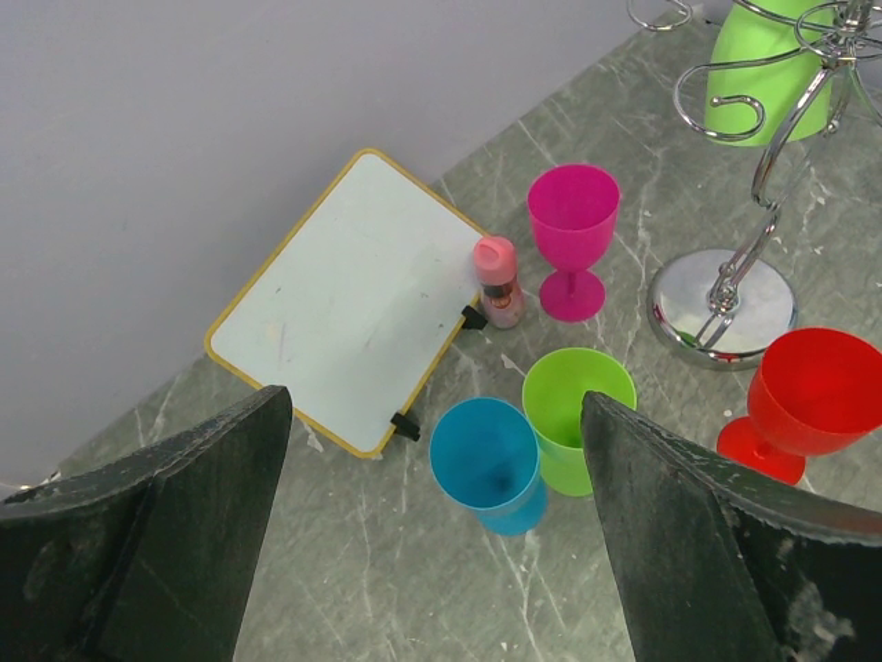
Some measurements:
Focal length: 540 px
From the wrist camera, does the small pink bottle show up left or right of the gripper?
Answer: Right.
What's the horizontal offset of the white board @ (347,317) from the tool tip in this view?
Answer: Left 10.3 centimeters.
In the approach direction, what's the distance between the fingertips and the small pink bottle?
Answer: About 31.8 centimeters.
